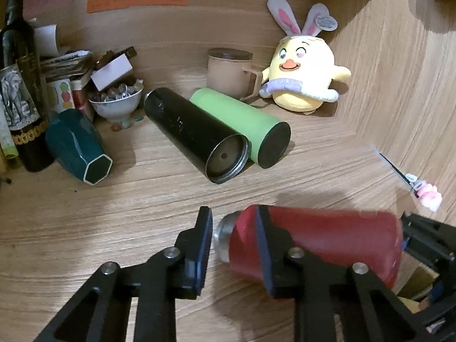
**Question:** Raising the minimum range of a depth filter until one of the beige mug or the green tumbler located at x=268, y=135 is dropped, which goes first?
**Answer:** the green tumbler

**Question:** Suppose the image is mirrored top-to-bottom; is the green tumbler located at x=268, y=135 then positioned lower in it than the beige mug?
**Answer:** no

